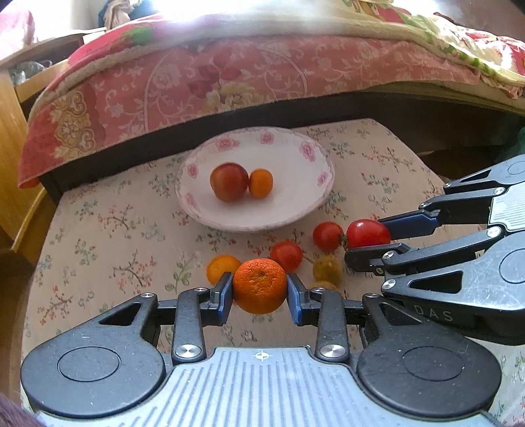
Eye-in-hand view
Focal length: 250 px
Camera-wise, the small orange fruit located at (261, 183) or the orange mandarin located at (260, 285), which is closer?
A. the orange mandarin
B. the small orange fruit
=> A
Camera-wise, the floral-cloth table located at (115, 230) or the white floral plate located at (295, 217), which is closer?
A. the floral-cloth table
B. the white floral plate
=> B
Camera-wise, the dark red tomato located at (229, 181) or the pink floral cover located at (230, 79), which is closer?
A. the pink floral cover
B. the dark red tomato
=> B
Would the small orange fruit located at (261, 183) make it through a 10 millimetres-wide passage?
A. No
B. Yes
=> A
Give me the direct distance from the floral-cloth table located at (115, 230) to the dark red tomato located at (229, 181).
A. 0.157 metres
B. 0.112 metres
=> A
